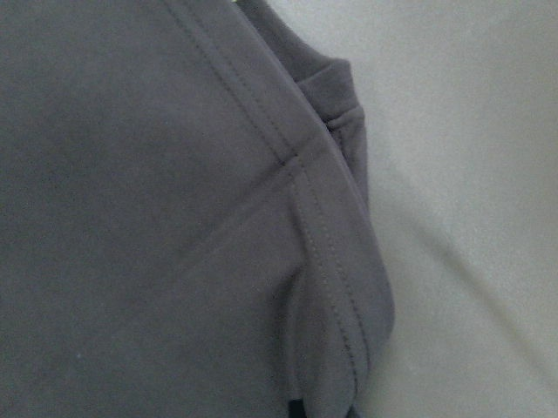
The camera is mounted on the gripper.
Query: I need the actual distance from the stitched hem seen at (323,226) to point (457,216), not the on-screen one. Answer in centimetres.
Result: 5.4 centimetres
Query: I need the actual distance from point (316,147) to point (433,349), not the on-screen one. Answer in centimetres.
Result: 8.9 centimetres
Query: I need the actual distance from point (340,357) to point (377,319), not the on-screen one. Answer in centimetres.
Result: 1.9 centimetres
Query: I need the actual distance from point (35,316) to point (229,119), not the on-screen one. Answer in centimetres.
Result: 10.2 centimetres
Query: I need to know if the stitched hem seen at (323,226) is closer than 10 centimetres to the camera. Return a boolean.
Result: false
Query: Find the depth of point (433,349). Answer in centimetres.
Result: 15.3 centimetres
